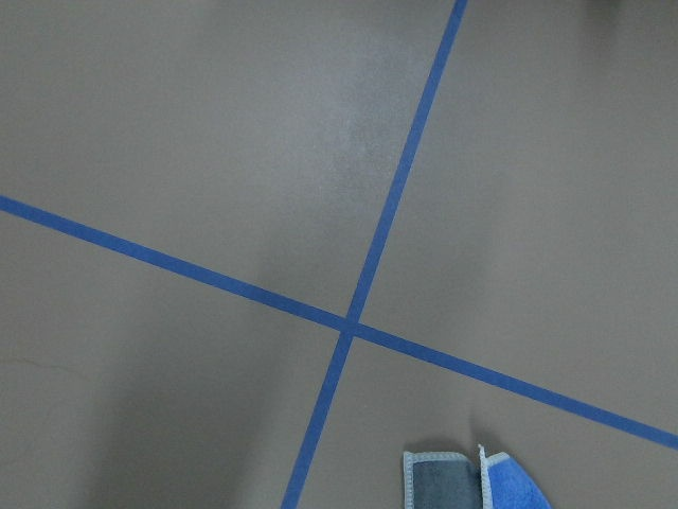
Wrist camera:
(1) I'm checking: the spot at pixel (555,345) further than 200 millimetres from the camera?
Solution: yes
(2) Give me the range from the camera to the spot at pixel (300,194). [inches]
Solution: Maybe 14.7 inches.
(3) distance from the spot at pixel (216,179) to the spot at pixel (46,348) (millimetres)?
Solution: My estimate is 164 millimetres.
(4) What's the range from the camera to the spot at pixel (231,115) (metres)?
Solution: Estimated at 0.381 metres.
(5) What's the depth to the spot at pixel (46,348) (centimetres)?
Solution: 32.9 centimetres from the camera.
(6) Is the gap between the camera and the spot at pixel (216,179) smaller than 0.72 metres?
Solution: yes
